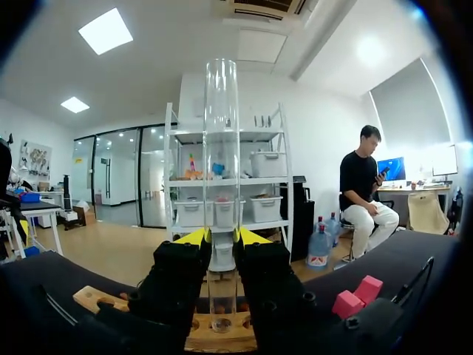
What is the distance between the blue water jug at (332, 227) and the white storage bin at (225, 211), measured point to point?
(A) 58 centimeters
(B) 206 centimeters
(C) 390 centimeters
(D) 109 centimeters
B
